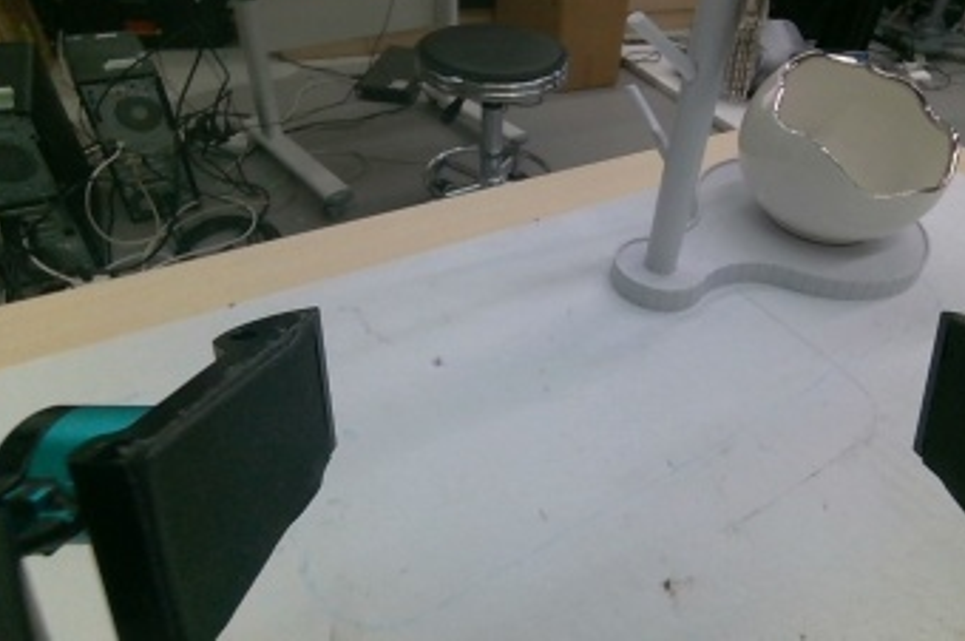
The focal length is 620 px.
(1) width check, the eggshell-shaped bowl vs 5 centimetres: is it wider
True or false?
Solution: True.
(2) From where this photo was taken, how far away is the eggshell-shaped bowl?
Solution: Roughly 36.5 centimetres.
